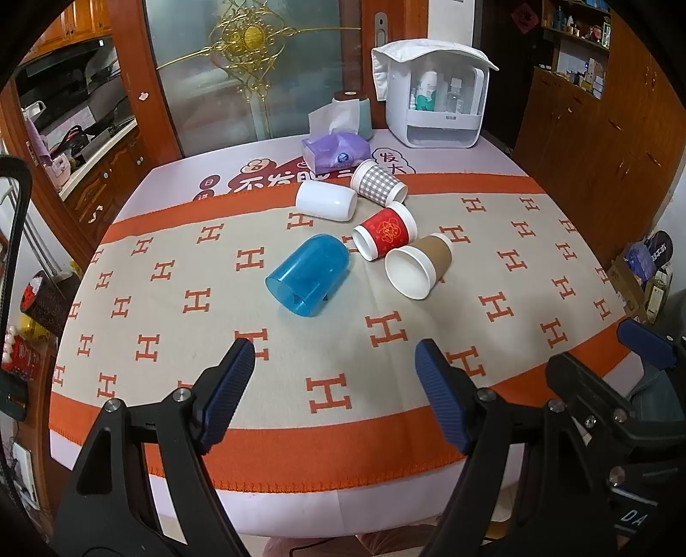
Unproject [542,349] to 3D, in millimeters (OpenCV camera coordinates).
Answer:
(321, 124, 304)

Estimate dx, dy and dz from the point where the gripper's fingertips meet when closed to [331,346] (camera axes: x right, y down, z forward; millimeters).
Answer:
(-7, 67, 207)

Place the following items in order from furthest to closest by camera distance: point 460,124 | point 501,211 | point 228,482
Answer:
point 460,124
point 501,211
point 228,482

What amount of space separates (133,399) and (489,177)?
911 mm

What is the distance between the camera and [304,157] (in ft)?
2.079

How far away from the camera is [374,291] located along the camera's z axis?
1.277 ft

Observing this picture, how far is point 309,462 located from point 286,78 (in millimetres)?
932

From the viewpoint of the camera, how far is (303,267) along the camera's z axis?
349 millimetres

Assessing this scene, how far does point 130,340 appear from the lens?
1.110ft

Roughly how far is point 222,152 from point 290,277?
2.096 ft

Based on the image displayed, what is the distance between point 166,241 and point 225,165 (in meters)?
0.309

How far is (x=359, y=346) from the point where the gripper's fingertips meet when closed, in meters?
0.218

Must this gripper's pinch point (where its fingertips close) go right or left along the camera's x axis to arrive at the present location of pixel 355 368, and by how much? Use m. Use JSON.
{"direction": "right", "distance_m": 0.024}

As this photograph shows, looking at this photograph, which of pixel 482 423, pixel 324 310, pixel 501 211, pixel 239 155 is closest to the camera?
pixel 482 423

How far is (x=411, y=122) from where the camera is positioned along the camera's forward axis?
0.607 metres

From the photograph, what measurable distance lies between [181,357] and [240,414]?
0.129m

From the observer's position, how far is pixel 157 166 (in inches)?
29.71

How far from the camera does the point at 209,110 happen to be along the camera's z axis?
679 mm

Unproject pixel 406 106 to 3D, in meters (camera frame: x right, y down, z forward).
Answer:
(0.185, -0.430, 0.583)

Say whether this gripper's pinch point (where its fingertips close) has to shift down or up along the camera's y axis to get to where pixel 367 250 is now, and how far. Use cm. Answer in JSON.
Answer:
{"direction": "up", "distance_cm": 6.6}

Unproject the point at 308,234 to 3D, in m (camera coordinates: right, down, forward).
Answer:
(-0.051, -0.064, 0.471)

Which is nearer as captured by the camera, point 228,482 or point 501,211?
point 228,482

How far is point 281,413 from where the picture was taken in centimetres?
28.2

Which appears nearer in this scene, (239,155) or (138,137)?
(239,155)

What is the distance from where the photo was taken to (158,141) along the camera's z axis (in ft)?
2.253

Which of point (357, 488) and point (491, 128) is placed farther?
point (491, 128)

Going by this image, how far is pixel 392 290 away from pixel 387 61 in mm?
672
